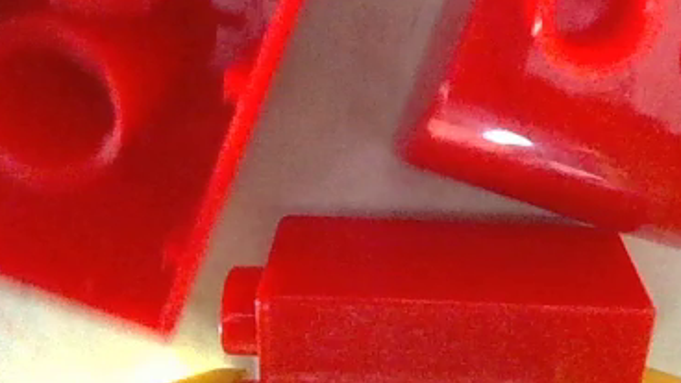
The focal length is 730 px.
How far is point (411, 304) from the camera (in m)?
0.070
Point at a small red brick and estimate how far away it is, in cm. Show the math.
Position in the image: (445, 359)
Edge pixels: (258, 367), (639, 381)
Size in pixels = √((639 − 258)² + (381 − 367)²) = 381 px
True size ≈ 3.9 cm
Distance from the camera = focal length × true size ÷ size in pixels = 730 × 3.9 ÷ 381 = 7.5 cm
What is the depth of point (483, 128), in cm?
6.1
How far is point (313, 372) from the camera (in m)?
0.073
